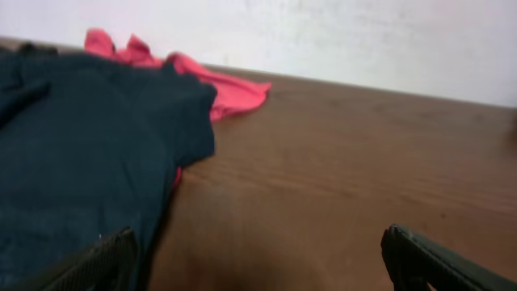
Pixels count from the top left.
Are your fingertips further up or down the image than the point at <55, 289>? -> up
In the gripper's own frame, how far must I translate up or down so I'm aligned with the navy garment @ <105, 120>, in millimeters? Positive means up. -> -23
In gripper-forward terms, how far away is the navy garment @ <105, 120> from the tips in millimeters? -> 183
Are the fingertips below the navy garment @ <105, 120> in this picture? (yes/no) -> yes
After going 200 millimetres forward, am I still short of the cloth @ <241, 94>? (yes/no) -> yes
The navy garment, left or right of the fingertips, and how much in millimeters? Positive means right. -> -161
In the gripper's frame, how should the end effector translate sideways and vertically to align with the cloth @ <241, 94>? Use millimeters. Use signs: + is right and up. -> [-36, -54]
